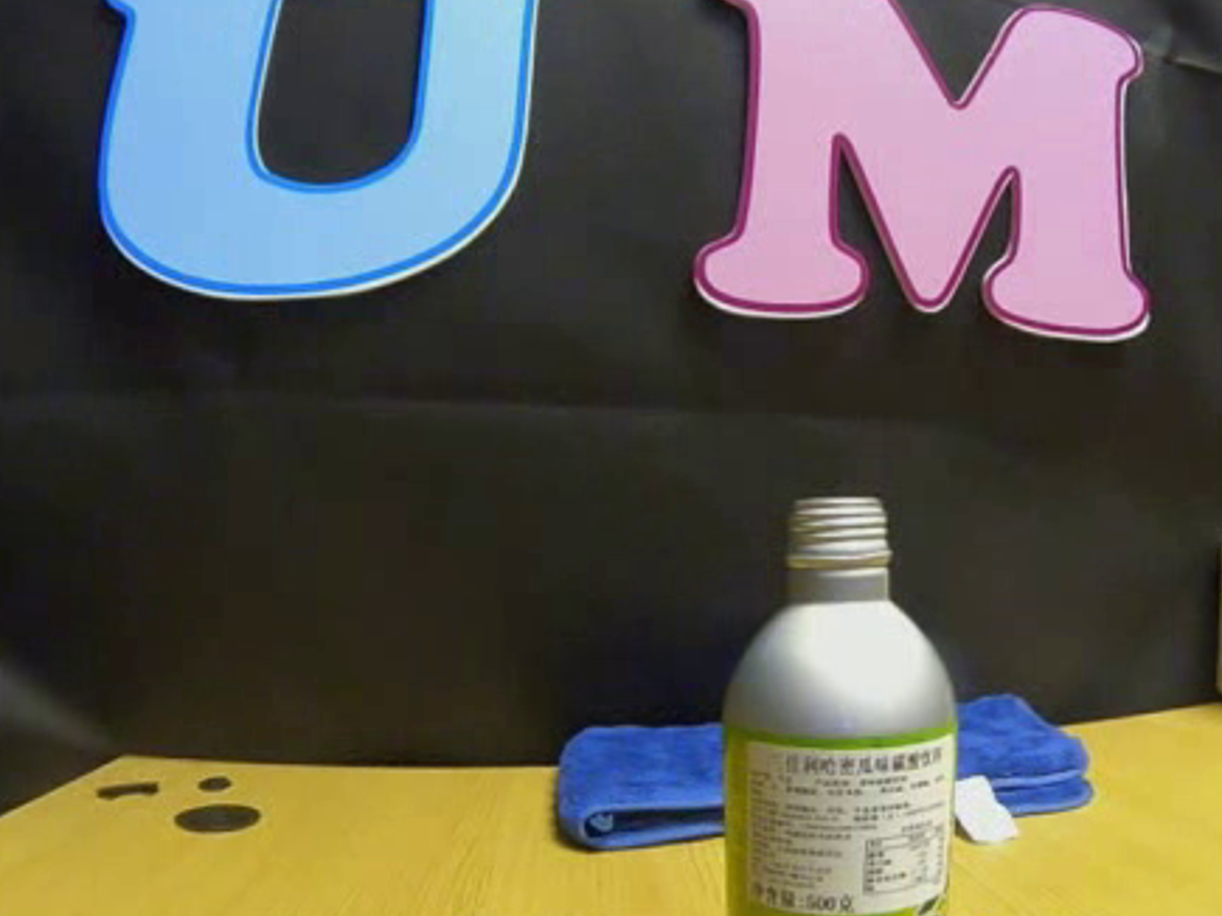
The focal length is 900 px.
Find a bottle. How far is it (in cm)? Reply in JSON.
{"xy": [841, 703], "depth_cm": 20.7}
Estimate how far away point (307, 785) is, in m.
0.554
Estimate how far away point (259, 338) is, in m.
0.488
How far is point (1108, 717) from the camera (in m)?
0.708
